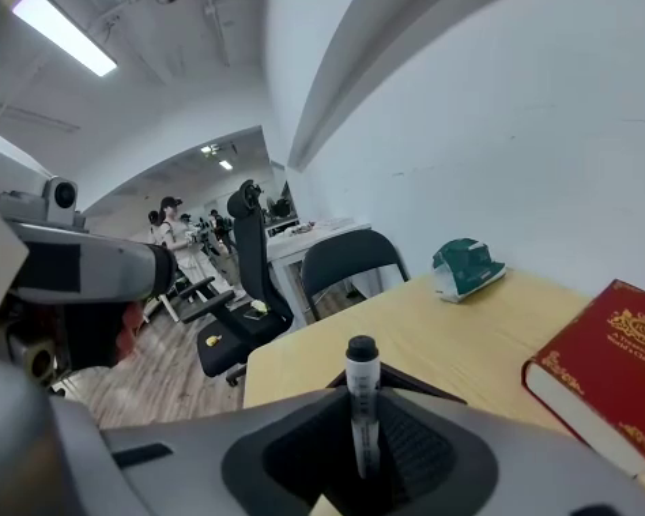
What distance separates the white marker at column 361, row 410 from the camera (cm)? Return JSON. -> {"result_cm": 9.1}
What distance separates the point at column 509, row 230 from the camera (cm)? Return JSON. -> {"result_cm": 35.3}
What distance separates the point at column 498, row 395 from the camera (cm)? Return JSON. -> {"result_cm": 14.9}
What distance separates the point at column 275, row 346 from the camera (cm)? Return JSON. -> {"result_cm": 41.5}
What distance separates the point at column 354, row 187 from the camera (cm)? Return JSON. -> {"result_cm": 121.1}
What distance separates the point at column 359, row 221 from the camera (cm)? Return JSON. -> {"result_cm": 130.5}
